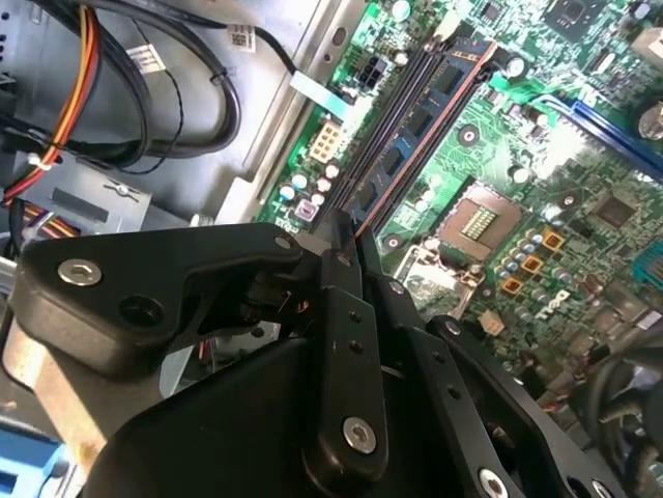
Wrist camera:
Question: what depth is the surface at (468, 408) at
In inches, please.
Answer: 3.1 inches, roughly.

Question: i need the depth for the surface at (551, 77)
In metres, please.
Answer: Estimated at 0.207 metres.

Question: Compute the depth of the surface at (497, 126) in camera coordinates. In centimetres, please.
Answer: Close to 21.9 centimetres.

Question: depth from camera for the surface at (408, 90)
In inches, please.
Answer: 8.1 inches or so.

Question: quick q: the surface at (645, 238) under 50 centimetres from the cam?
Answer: yes

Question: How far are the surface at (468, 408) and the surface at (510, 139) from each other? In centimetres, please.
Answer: I get 18.3 centimetres.

